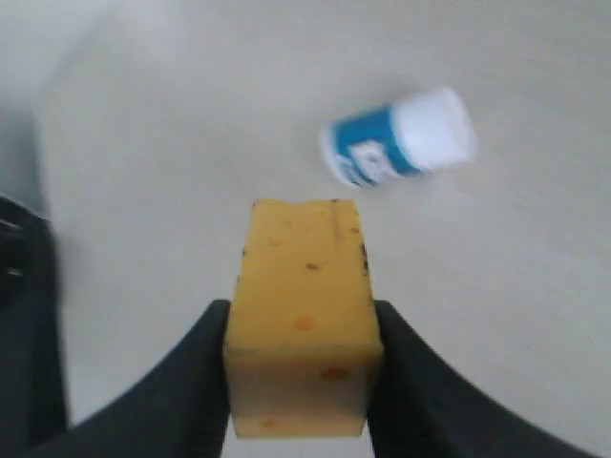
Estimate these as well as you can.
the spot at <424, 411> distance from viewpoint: 0.07m
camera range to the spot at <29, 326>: 0.42m
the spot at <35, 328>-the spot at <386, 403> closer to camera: the spot at <386, 403>
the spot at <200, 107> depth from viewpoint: 0.46m
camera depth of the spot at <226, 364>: 0.09m
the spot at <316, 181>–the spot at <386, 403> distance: 0.22m
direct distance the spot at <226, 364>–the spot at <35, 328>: 0.40m
